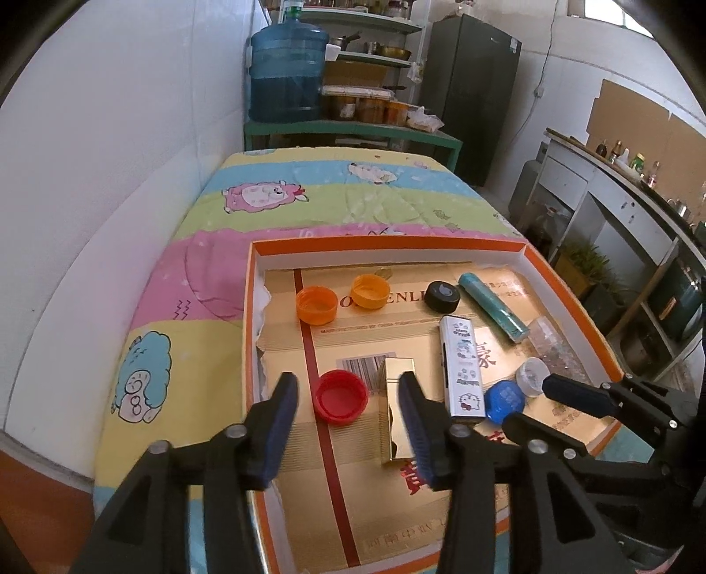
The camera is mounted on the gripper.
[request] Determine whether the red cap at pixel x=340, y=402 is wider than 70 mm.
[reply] no
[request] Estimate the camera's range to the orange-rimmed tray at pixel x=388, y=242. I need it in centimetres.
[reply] approximately 23.1 cm
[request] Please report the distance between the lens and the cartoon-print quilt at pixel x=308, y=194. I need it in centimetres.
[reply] approximately 34.4 cm
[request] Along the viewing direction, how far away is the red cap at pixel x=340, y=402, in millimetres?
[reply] approximately 146 mm
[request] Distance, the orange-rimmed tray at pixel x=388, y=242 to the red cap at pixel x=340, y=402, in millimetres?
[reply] approximately 145 mm
